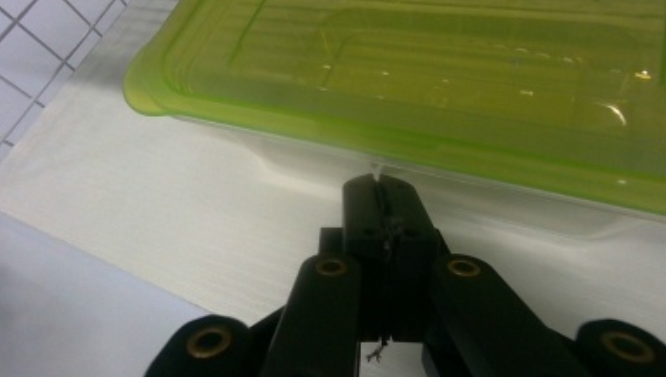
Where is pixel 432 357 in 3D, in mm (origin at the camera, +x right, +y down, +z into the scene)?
(19, 32, 70)

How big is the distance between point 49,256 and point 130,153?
5.9 cm

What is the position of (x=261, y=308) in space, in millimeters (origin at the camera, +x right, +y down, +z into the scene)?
(-23, 38, 121)

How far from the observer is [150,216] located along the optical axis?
14.9 centimetres

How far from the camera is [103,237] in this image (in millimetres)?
150

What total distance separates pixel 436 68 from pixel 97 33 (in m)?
0.191

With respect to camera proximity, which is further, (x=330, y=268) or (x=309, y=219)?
(x=309, y=219)

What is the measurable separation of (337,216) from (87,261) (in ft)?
0.375

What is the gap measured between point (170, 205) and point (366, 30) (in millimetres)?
114

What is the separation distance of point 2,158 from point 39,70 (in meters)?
0.048

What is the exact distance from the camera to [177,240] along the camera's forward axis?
141 millimetres

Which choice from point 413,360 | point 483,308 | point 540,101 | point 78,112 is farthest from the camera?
point 78,112

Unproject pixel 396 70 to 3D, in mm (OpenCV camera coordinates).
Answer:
(26, -48, 152)

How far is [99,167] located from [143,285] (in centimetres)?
5.8

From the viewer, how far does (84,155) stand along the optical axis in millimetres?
173

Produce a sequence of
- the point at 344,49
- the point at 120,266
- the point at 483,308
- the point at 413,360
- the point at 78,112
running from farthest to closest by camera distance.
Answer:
the point at 78,112
the point at 344,49
the point at 120,266
the point at 413,360
the point at 483,308

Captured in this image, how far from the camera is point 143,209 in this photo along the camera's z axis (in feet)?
0.496

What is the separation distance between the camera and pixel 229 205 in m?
0.142

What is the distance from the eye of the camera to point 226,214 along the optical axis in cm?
14.1

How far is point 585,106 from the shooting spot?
0.113 metres

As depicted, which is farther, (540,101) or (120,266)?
(120,266)

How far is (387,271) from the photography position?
0.076 m
